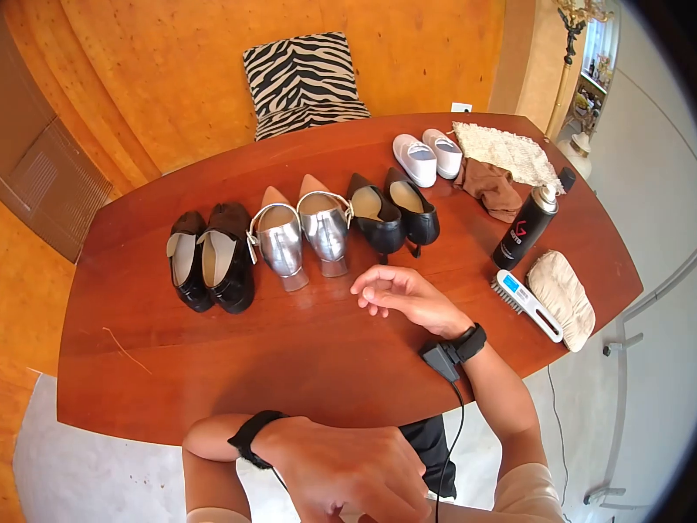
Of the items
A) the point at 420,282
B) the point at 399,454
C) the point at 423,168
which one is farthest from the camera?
the point at 423,168

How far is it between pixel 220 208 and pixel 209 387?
36.3 cm

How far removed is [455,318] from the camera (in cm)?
32.5

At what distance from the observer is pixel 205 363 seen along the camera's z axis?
0.385m

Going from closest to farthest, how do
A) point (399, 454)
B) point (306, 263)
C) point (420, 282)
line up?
point (399, 454) < point (420, 282) < point (306, 263)

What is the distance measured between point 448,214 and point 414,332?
26.1 centimetres

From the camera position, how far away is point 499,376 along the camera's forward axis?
0.997ft

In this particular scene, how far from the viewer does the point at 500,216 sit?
1.657 ft

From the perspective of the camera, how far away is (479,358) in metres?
0.316

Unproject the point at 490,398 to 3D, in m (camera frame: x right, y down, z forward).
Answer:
(0.208, 0.186, 0.304)

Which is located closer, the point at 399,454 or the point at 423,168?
the point at 399,454

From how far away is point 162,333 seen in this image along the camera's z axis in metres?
0.416

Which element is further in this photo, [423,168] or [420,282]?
[423,168]

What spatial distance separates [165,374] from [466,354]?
492 mm

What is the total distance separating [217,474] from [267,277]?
0.342 meters

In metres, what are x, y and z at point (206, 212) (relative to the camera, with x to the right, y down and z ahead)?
(-0.332, -0.120, 0.564)

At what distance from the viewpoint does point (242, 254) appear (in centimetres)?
43.5

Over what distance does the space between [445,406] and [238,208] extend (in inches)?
21.54

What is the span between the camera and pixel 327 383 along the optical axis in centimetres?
37.5

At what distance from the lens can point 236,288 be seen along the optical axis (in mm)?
411

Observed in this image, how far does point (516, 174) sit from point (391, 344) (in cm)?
54.8

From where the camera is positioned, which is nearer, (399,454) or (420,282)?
(399,454)

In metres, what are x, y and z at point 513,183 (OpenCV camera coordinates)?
(0.418, -0.196, 0.561)
